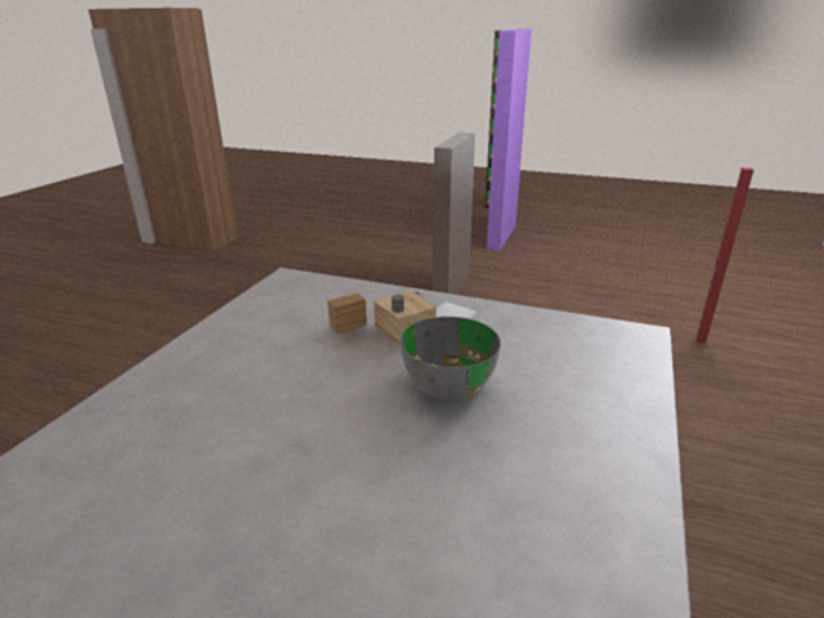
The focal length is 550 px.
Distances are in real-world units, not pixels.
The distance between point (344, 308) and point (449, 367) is 33.0 centimeters.
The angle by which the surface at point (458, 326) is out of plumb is 7 deg.
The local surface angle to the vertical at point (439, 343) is 21 deg.
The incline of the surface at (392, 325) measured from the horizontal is 90 deg.
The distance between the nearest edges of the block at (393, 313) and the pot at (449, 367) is 6.4 centimeters.
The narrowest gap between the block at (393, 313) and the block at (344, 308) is 1.6 centimeters.
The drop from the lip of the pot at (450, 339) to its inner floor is 7.3 centimeters.
